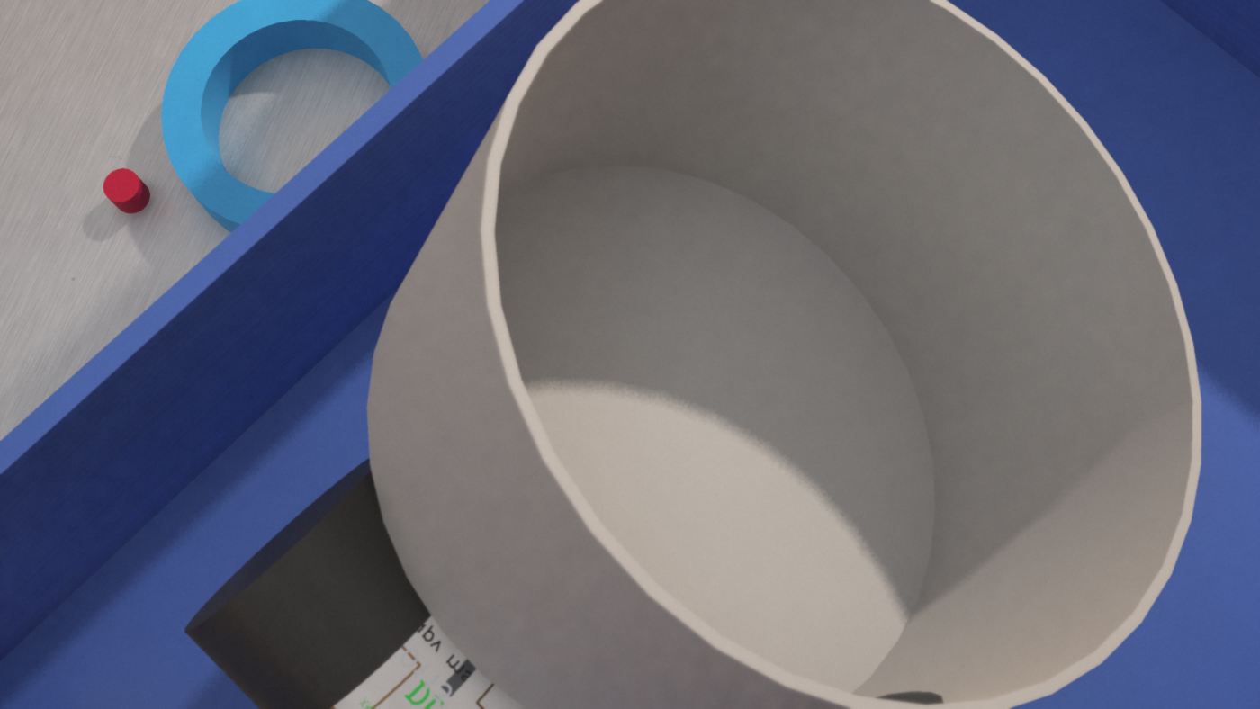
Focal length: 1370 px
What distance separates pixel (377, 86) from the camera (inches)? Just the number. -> 22.5
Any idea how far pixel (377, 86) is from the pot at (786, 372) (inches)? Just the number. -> 9.1
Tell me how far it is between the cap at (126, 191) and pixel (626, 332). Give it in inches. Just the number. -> 9.4
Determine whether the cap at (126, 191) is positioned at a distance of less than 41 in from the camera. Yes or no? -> Yes.
